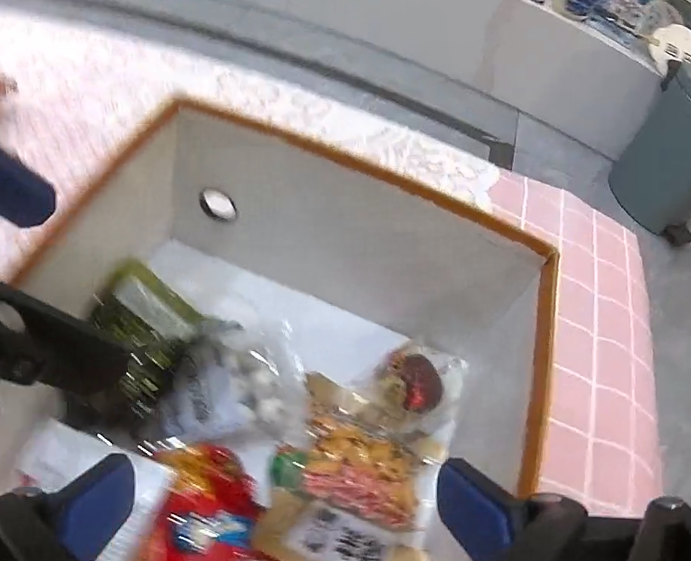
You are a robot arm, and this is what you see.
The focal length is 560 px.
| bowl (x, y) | No bowl in this image |
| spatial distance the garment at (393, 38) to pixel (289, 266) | No garment in this image |
| pixel (571, 229)–the red packet at (206, 540) distance | 16 inches |
